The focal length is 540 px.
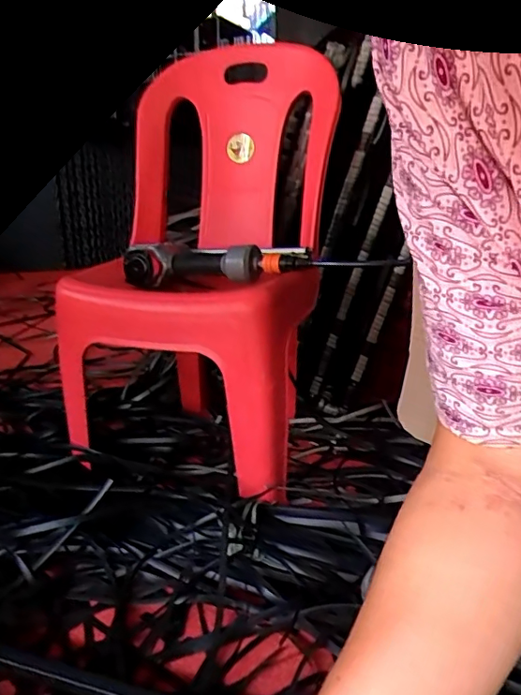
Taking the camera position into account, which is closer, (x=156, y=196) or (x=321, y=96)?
(x=321, y=96)

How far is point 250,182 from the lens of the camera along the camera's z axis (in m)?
0.942

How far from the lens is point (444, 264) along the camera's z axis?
0.848ft

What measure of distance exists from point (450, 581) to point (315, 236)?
2.113 ft

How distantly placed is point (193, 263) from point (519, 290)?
58.9 centimetres

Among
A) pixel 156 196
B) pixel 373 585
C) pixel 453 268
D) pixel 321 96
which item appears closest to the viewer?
pixel 453 268

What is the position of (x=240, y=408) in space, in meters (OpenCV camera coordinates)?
(-0.025, 0.077, 0.685)

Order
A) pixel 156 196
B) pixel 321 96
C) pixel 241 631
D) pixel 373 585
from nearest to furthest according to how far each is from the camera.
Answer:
pixel 373 585 → pixel 241 631 → pixel 321 96 → pixel 156 196

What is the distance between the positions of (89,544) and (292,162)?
27.79 inches

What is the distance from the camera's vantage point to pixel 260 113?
3.085ft

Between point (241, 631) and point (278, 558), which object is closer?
point (241, 631)

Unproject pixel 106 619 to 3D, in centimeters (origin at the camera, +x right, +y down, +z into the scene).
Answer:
(-17.6, 31.0, 62.0)

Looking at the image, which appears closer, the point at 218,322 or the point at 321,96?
the point at 218,322

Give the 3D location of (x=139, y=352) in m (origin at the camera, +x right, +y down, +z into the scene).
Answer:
(-0.300, 0.013, 1.346)

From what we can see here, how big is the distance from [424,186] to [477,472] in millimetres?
160

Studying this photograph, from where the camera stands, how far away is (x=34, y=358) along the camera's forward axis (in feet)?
4.919

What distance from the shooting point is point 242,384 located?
26.27 inches

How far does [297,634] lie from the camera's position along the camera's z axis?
0.577m

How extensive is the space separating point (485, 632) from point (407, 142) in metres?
0.236

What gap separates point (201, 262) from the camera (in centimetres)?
79.7

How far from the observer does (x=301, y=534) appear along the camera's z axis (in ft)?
2.258

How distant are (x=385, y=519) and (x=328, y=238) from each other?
0.497 metres

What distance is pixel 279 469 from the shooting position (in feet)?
2.420
